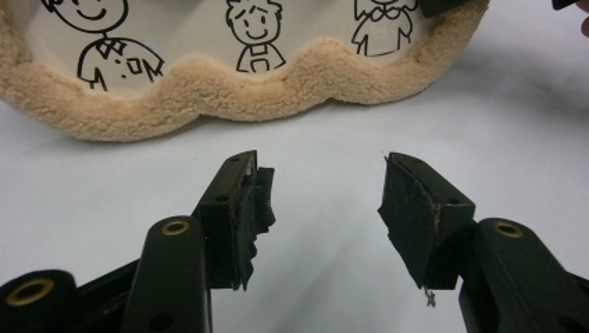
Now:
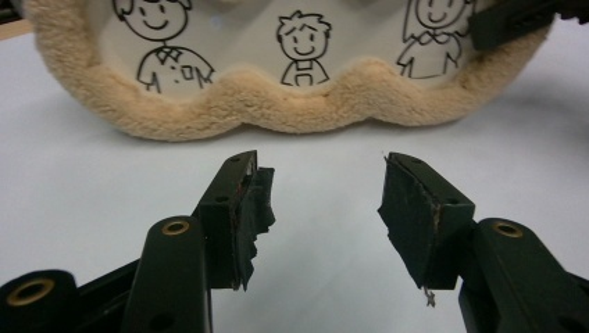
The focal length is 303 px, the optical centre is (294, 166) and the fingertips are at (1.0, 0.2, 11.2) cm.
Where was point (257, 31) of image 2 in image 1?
[205, 16]
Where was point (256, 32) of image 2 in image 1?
[204, 17]
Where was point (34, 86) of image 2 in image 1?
out of view
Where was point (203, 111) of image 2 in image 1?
[156, 105]
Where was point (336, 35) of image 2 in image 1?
[288, 16]
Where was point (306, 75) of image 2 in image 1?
[262, 60]
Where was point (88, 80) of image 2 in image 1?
[18, 79]
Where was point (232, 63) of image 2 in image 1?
[182, 52]
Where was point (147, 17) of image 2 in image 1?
[81, 6]
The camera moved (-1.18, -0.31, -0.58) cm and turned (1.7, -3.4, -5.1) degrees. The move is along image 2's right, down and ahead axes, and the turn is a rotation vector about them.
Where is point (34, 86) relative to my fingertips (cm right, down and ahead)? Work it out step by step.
Match in image 1: out of view, so can't triangulate
Depth ≈ 24.4 cm
Right of the camera ≈ -21.3 cm
Down from the camera ≈ -6.5 cm
From the fingertips = (right, down, depth) − fingertips = (-21.3, -6.5, 24.4) − (1.0, 0.2, 11.2) = (-22.3, -6.7, 13.2) cm
Between the fingers? no
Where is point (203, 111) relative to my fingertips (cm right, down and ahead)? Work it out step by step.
Match in image 1: (156, 105)
Lens distortion: small
With the camera's turn undone = (156, 105) rotated by (-1.7, 3.4, 5.1) degrees = (183, 105)
Disparity in x = 183 − 203 = -20 px
Pixels from centre = 183 − 294 = -111 px
Depth = (focal length × move right − pixels from centre × move ahead) / disparity = (303 × (-1.18) − (-111) × (-0.58)) / (-20) = (-357.54 − 64.38) / (-20) = -421.92 / (-20) = 21.1 cm
Right of the camera = (x − centre x) × depth / focal length = (203 − 294) × 21.1 / 303 = -6.3 cm
Down from the camera = (y − centre y) × depth / focal length = (111 − 166) × 21.1 / 303 = -3.8 cm
From the fingertips = (right, down, depth) − fingertips = (-6.3, -3.8, 21.1) − (1.0, 0.2, 11.2) = (-7.3, -4.0, 9.9) cm
Between the fingers? no
